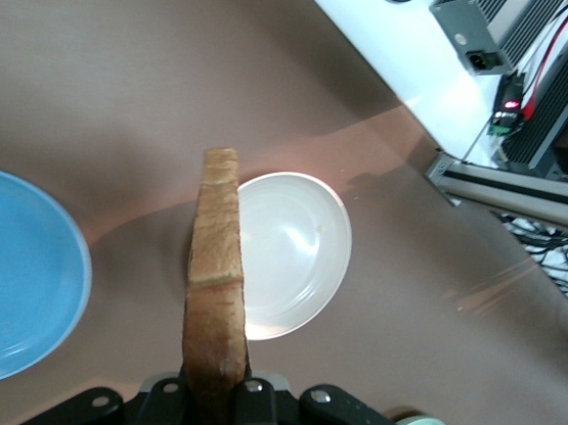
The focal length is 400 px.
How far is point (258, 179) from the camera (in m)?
0.421
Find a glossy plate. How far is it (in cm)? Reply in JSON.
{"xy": [2, 261], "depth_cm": 35.2}
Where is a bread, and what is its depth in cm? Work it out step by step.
Pixel: (214, 344)
Opposite edges: (187, 289), (243, 287)
Apparent span = √((243 - 187)² + (289 - 287)²) = 56 px
Actual span ≈ 1.9 cm
Depth = focal length · actual span / apparent span = 400 · 1.9 / 56 = 13.6 cm
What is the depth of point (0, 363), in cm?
36.7
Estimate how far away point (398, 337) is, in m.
0.609
